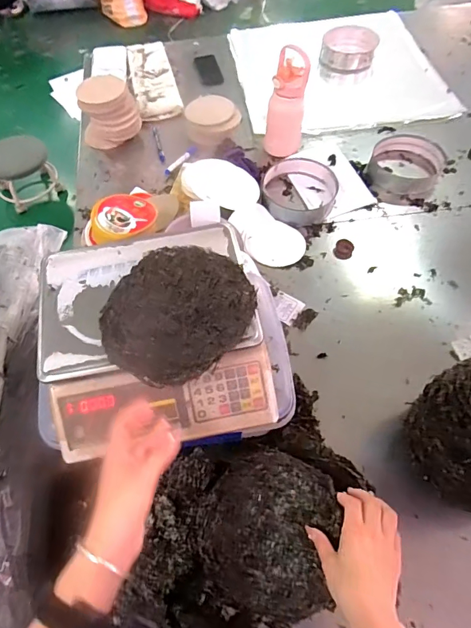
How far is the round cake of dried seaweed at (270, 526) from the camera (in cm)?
56.9
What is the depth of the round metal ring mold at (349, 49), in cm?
140.4
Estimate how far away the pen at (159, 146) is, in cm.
121.7
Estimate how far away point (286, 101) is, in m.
1.053
